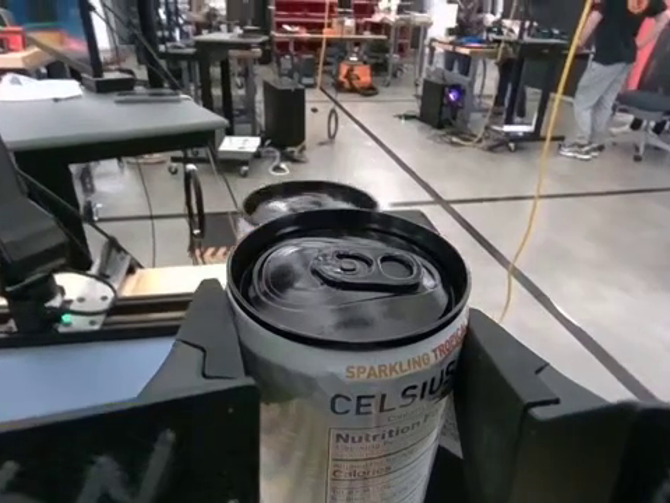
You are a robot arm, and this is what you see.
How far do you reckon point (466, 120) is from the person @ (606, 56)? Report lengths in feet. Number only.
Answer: 4.2
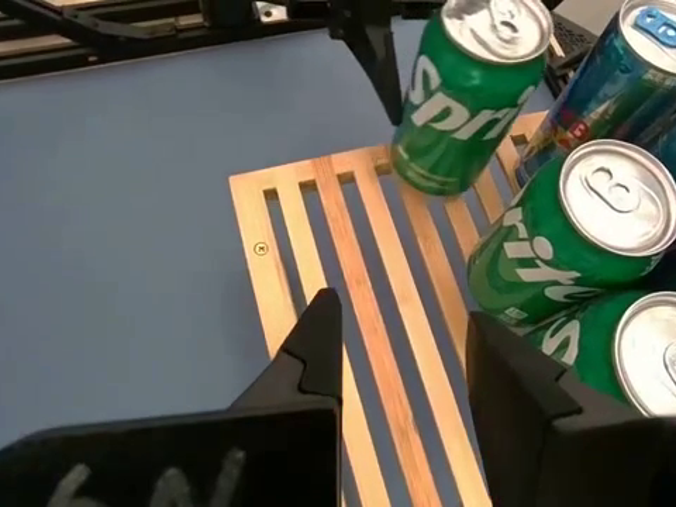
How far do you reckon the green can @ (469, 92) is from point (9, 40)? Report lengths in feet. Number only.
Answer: 1.8
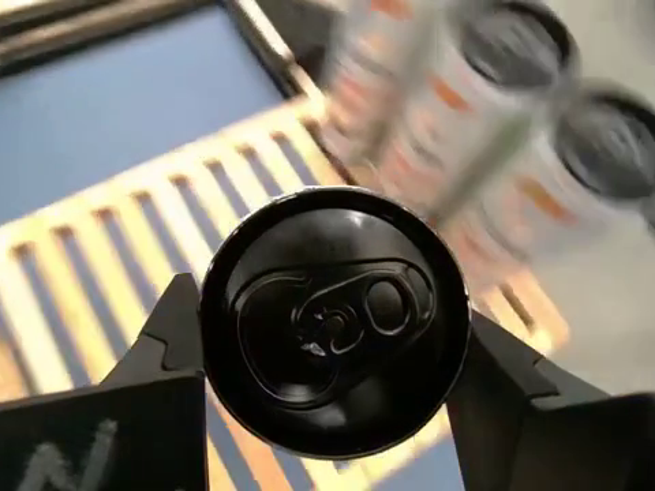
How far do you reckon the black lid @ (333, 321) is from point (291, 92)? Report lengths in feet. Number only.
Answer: 1.6
